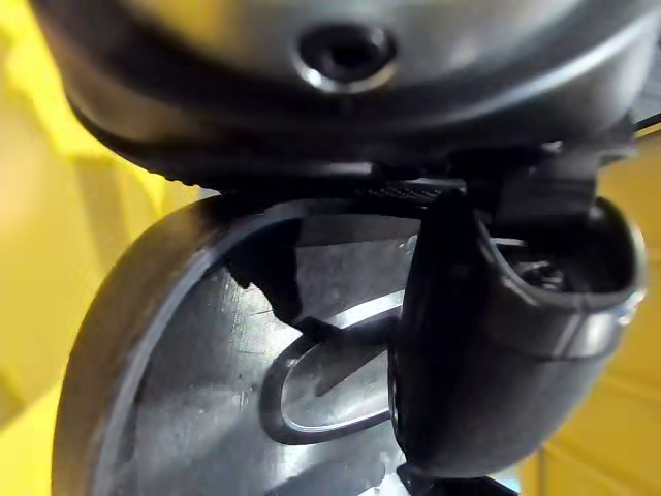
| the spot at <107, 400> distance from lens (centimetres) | 6.5 |
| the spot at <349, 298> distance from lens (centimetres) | 12.4 |
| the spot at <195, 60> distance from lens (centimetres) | 4.8 |
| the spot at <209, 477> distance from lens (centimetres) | 11.8 |
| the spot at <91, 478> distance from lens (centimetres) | 6.4 |
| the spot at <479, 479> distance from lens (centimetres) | 13.4 |
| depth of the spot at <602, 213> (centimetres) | 6.2 |
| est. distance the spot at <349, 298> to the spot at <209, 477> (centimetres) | 8.7 |
